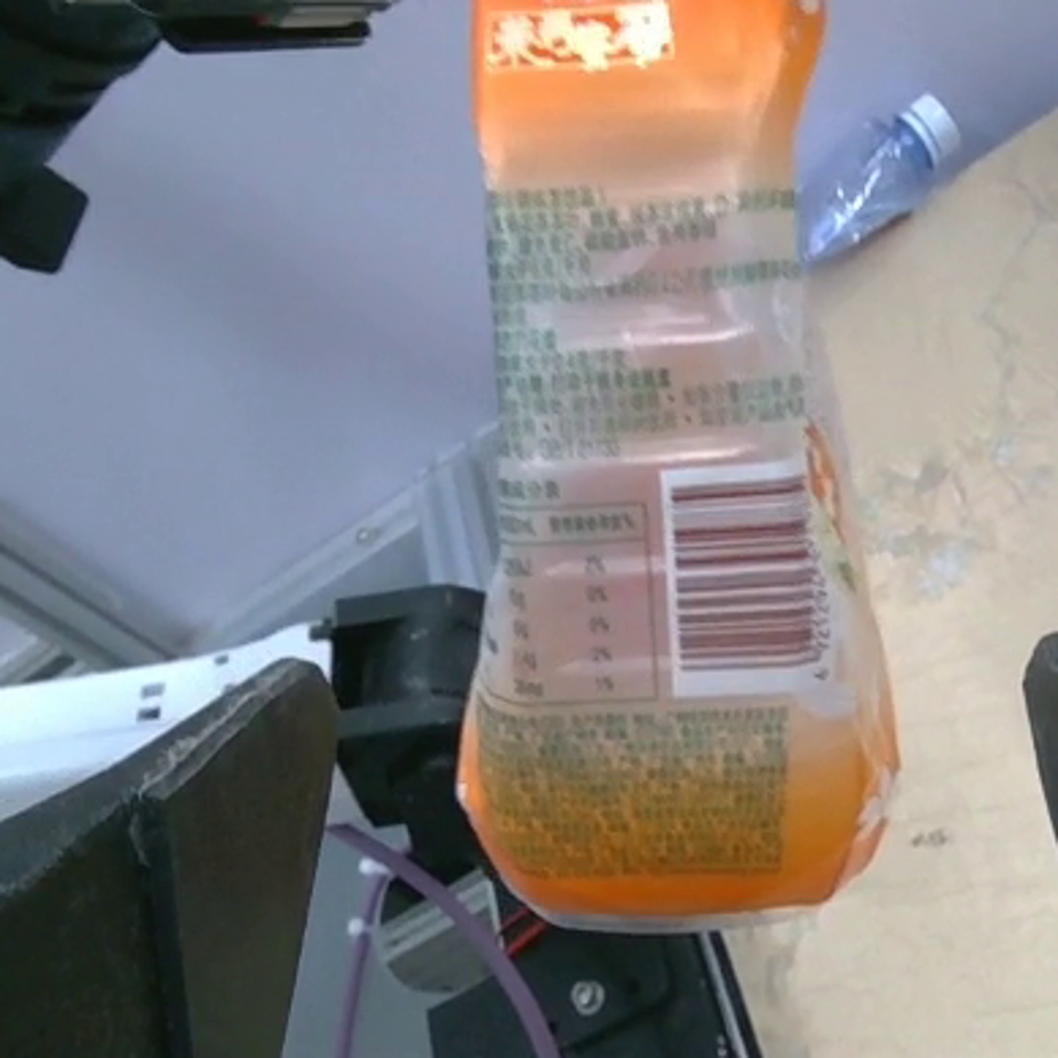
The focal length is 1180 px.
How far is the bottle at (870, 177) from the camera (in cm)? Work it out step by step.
Physical span ≈ 4.7 cm
Edges: (848, 140), (896, 219)
Span in pixels = sqrt((896 - 848)^2 + (219 - 140)^2) = 92 px
Depth = focal length * physical span / span in pixels = 1180 * 4.7 / 92 = 60.3 cm
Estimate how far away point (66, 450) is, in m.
0.65
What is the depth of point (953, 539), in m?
0.55
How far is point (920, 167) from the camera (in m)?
0.61
